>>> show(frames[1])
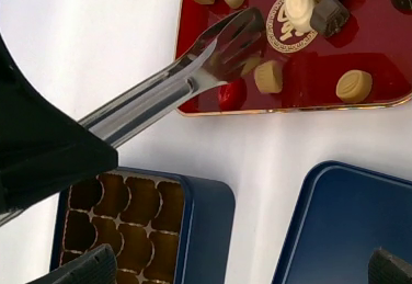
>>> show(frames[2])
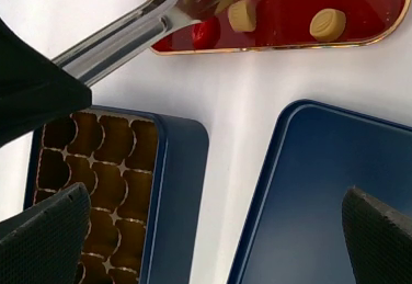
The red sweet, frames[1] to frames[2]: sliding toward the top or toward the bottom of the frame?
toward the top
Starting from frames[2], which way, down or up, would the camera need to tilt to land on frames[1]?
up
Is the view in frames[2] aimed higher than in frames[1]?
no
